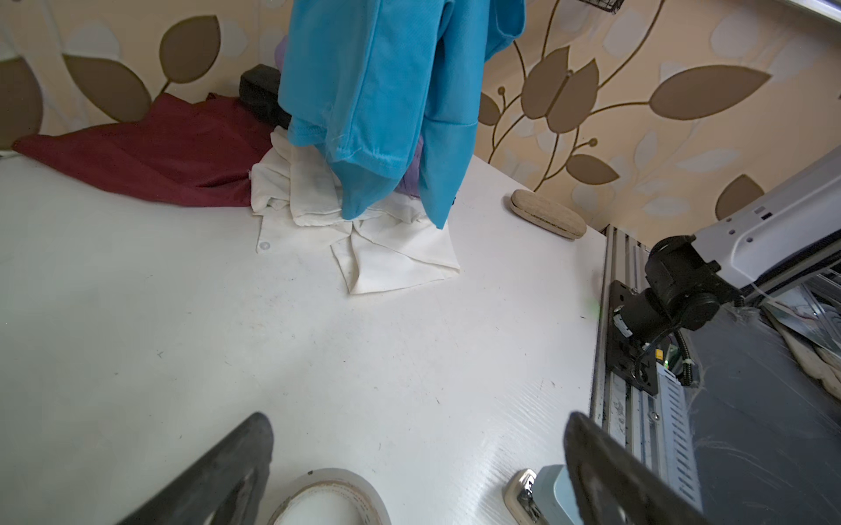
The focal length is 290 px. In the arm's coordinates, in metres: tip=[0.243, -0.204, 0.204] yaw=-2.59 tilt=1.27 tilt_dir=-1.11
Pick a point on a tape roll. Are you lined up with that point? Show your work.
Tape roll: pixel (332, 476)
Spot straight below the gripper: (346, 516)
Offset right in the image ≈ -0.017 m
Offset up in the image ≈ 0.015 m
Image right, in the arm's axes = (cos(yaw), sin(yaw)) = (cos(-2.59), sin(-2.59)) = (-0.852, -0.524)
Image up, in the arm's axes = (-sin(yaw), cos(yaw)) = (0.524, -0.852)
Move = offset right * image right + offset up * image up = -0.017 * (-0.852, -0.524) + 0.015 * (0.524, -0.852) = (0.022, -0.004) m
Goal = tip + move = (0.243, -0.204) + (0.022, -0.004) = (0.265, -0.208) m
Length of the move = sqrt(0.022^2 + (-0.004)^2) = 0.022 m
Lined up (within 0.02 m)? 0.022 >= 0.02, so no
